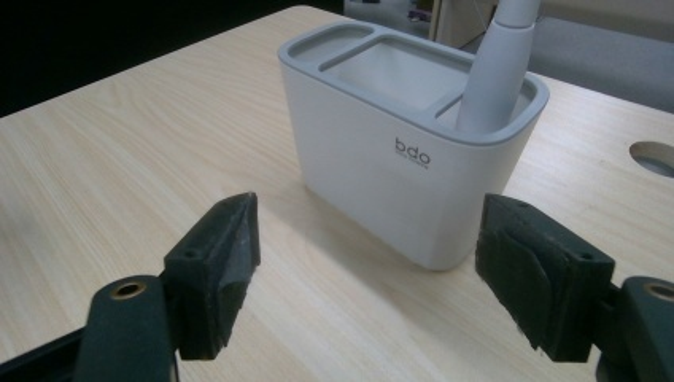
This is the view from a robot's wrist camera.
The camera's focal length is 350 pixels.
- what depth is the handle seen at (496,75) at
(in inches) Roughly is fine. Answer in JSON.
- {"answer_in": 6}
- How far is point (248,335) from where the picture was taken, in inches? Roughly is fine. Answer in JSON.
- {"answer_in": 8}
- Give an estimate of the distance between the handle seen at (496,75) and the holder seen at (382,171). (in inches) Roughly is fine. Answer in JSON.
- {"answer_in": 3}
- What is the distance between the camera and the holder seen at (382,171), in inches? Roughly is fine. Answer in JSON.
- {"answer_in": 8}
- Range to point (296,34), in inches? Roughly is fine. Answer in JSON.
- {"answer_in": 20}
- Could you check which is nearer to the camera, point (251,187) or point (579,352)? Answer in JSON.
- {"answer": "point (579,352)"}
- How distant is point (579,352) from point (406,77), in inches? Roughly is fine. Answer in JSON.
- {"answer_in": 8}
